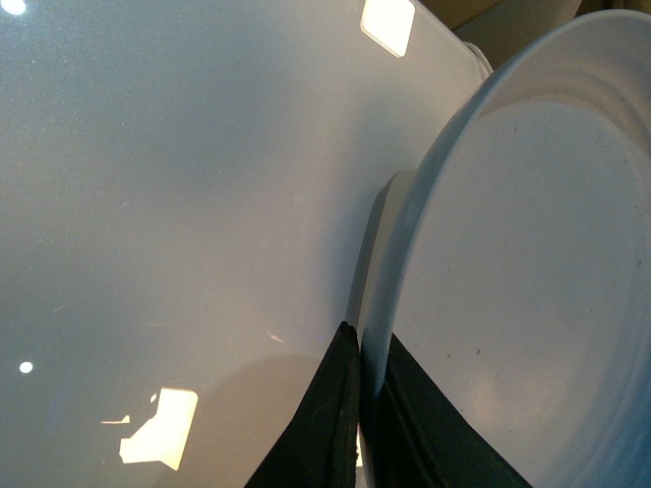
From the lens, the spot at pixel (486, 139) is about 5 inches away.
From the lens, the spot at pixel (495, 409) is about 6 inches away.
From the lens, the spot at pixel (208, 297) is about 14 inches away.
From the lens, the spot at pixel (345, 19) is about 18 inches away.
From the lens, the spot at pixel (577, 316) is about 6 inches away.
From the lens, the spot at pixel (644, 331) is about 7 inches away.
